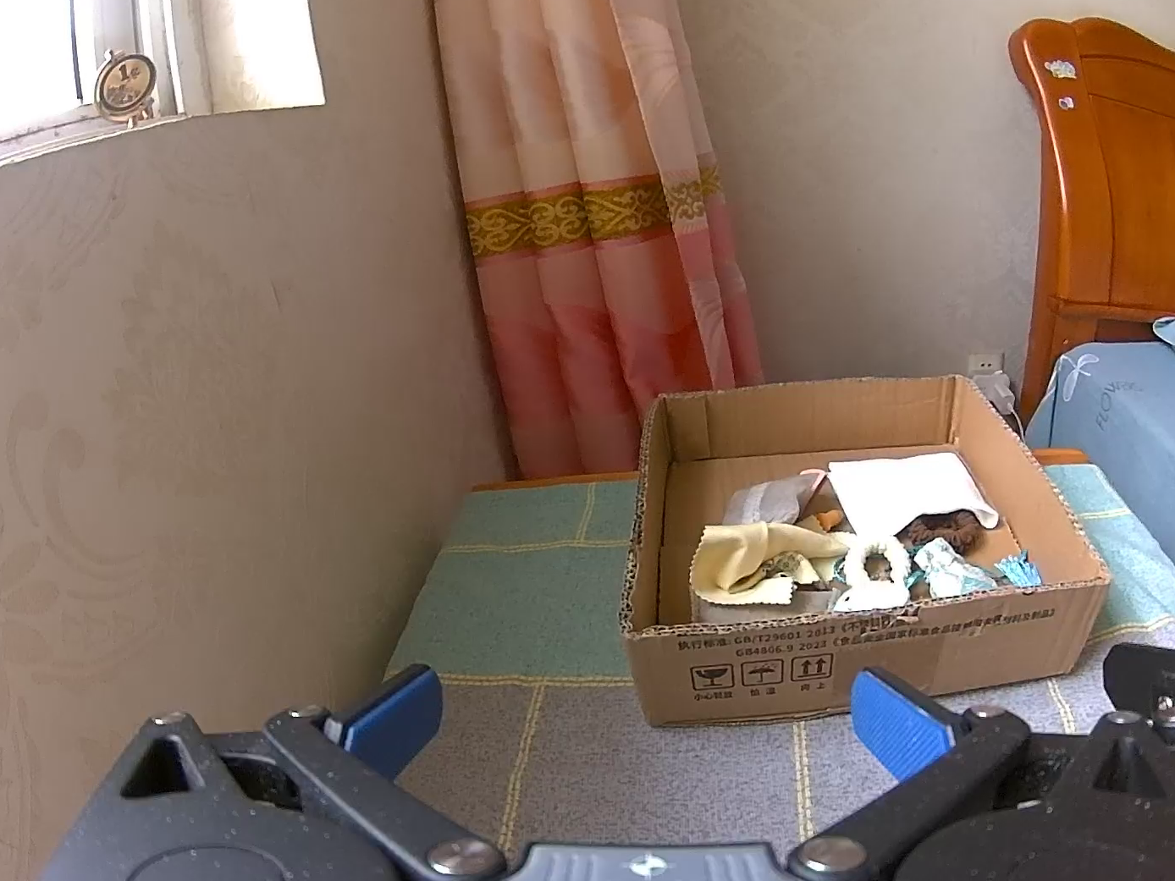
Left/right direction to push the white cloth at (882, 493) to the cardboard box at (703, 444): left.
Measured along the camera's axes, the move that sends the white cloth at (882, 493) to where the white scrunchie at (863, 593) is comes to 4.3 centimeters left, 6.1 centimeters down and 8.2 centimeters back.
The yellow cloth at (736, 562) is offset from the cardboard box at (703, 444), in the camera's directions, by 0.5 centimeters right, 8.3 centimeters down and 15.2 centimeters back.
